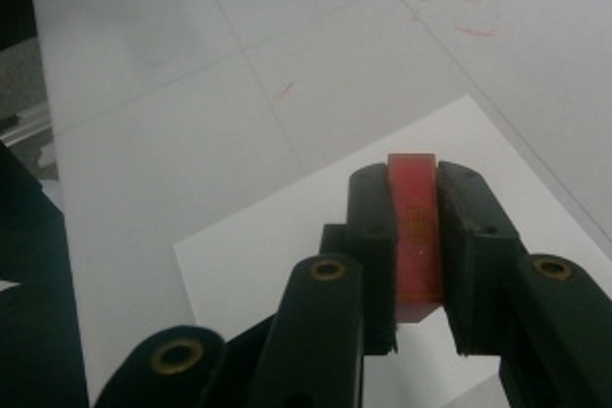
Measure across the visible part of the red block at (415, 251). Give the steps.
Physical span ≈ 4.0 cm
Endpoints: (411, 155), (419, 320)
Apparent span = √((419 - 411)² + (320 - 155)²) = 165 px
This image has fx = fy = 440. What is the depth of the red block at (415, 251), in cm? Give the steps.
Distance from the camera = focal length · physical span / apparent span = 440 · 4.0 / 165 = 10.7 cm
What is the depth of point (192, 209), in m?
0.195
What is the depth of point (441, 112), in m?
0.204
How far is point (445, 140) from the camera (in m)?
0.196
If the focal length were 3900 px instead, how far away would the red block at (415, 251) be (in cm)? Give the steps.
Distance from the camera = focal length · physical span / apparent span = 3900 · 4.0 / 165 = 94.5 cm
